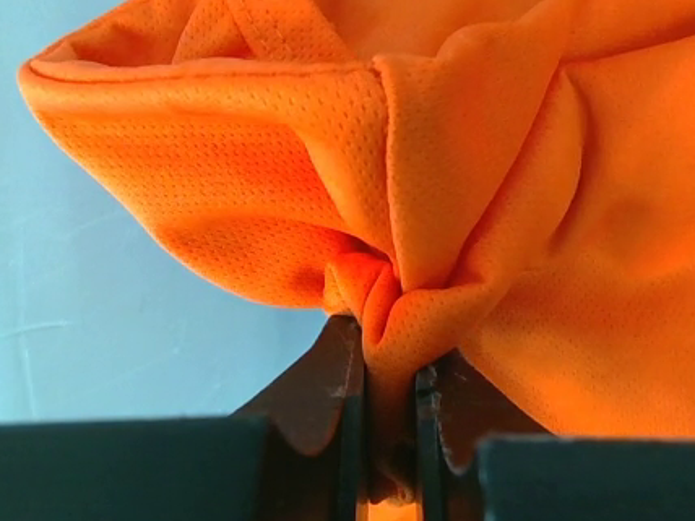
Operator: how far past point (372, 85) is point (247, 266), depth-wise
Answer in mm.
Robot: 32
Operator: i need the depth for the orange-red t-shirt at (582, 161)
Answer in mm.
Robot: 138
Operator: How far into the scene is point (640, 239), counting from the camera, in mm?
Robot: 142
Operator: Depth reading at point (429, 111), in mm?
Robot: 96
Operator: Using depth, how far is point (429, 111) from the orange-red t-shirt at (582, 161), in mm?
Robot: 58
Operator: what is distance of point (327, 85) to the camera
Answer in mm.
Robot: 96
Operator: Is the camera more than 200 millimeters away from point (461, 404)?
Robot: nope
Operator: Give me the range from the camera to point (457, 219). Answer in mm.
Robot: 104
